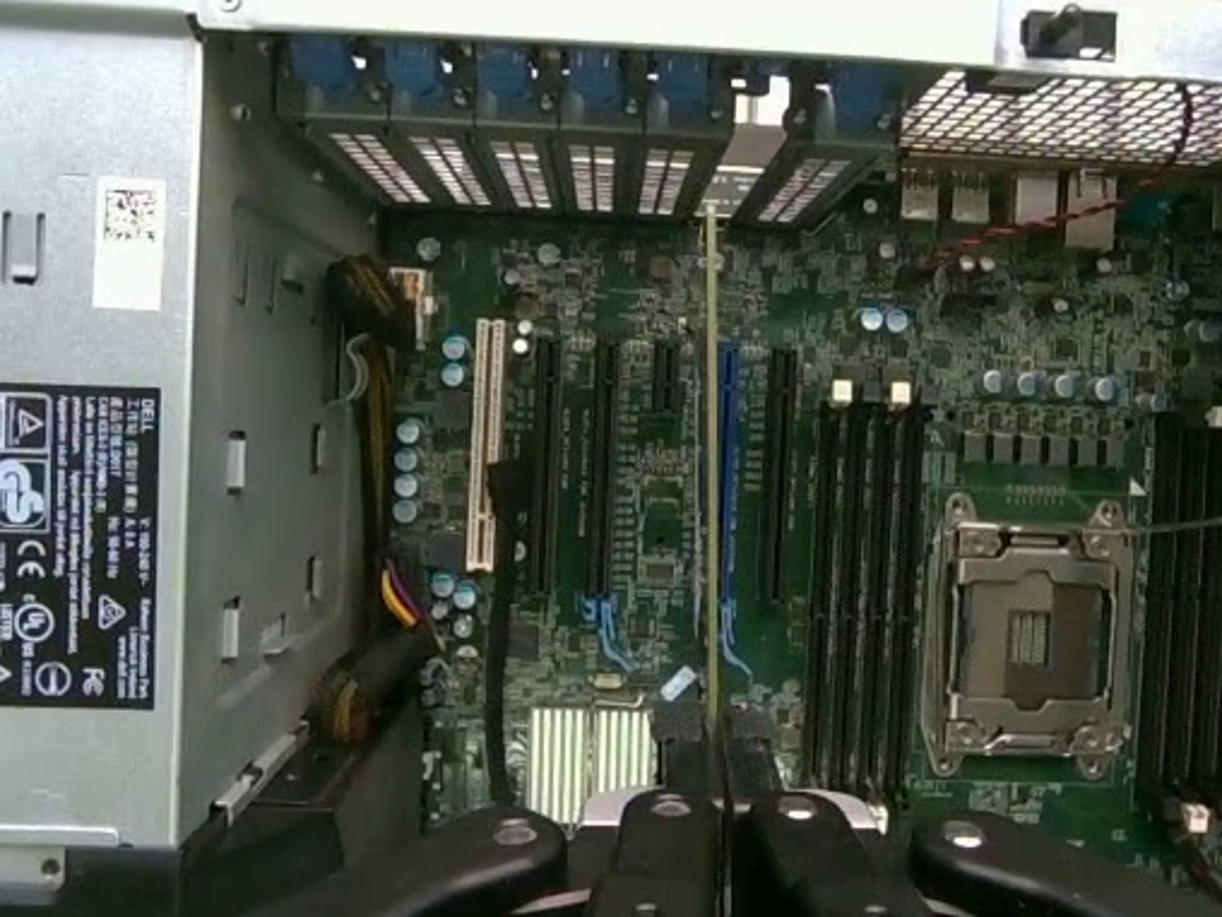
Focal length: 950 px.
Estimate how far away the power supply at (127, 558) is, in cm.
18.9
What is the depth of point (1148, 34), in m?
0.19
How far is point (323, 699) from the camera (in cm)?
26.7
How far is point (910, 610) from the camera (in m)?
0.34
